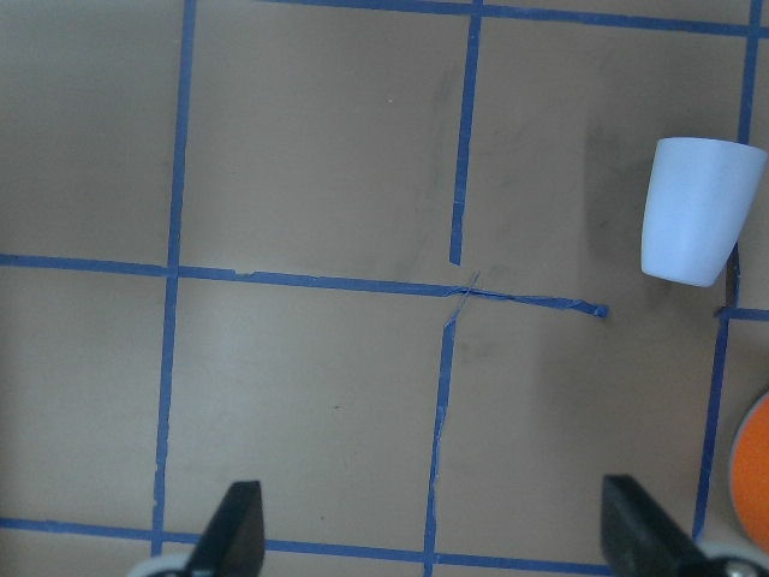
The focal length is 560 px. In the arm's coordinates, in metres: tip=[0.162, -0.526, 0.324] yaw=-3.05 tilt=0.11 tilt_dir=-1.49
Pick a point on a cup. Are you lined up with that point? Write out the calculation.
Cup: pixel (703, 185)
Spot straight below the gripper: (404, 358)
Gap right in the picture ≈ 0.223 m
Gap up in the picture ≈ 0.132 m
Picture right, in the arm's axes = (cos(yaw), sin(yaw)) = (cos(-3.05), sin(-3.05)) = (-0.996, -0.091)
Picture up, in the arm's axes = (-sin(yaw), cos(yaw)) = (0.091, -0.996)
Move = gap right × picture right + gap up × picture up = 0.223 × (-0.996, -0.091) + 0.132 × (0.091, -0.996) = (-0.210, -0.152) m
Goal = tip + move = (0.162, -0.526) + (-0.210, -0.152) = (-0.048, -0.678) m
Length of the move = √((-0.210)² + (-0.152)²) = 0.259 m
Lined up (within 0.02 m)? 0.259 ≥ 0.02, so no
